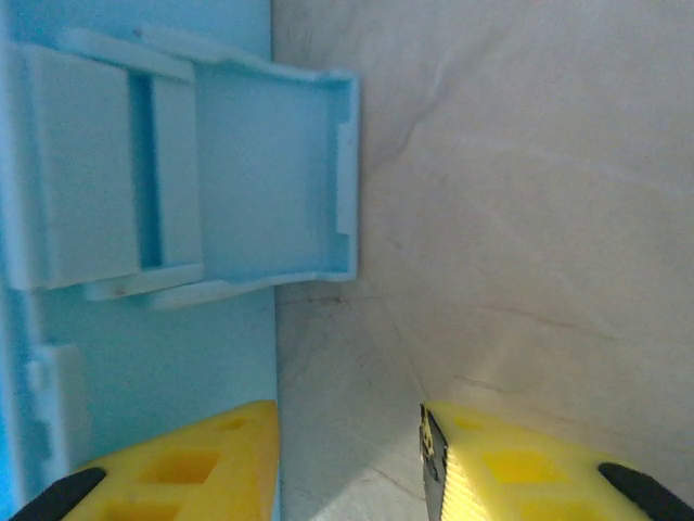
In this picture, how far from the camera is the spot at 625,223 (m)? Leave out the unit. 0.070
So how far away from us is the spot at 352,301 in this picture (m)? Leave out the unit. 0.109
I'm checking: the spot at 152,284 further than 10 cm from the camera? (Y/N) N.
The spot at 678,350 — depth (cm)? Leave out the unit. 6.8
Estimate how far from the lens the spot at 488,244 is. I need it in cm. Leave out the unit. 8.5
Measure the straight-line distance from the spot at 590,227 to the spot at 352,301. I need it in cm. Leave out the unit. 5.6
